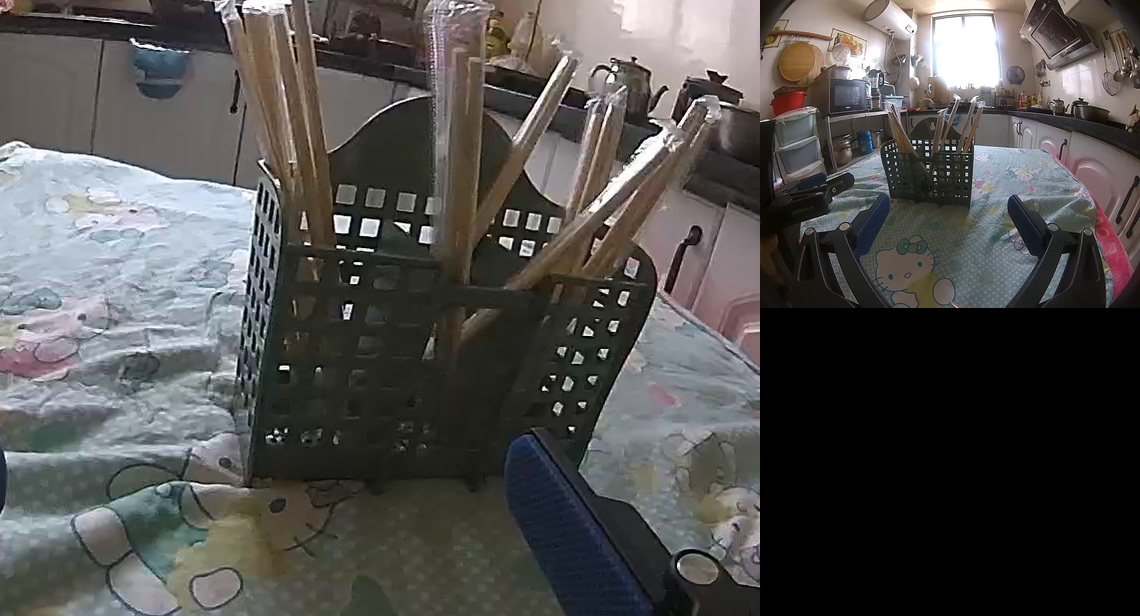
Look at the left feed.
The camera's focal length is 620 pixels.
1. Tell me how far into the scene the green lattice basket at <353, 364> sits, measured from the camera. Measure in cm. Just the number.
23.5
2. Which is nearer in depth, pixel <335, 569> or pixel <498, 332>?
pixel <335, 569>
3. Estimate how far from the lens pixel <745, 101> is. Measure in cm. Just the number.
114.0
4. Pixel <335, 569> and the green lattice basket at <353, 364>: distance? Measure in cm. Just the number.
7.8
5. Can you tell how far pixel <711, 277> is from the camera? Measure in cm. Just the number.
66.3
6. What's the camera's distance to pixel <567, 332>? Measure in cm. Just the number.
26.3
